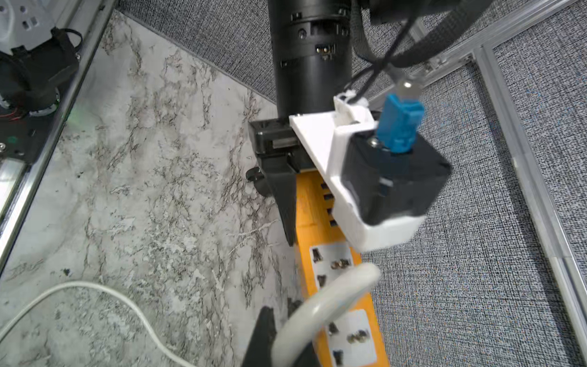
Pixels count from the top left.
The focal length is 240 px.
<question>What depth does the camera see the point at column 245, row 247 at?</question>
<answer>21.4in</answer>
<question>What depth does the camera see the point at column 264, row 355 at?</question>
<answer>2.6in</answer>
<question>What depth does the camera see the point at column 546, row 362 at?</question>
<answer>17.1in</answer>
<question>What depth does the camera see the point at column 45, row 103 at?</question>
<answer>13.5in</answer>
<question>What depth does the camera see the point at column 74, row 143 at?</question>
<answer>14.9in</answer>
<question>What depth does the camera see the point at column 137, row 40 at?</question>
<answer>19.8in</answer>
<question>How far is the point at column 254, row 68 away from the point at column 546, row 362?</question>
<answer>34.6in</answer>
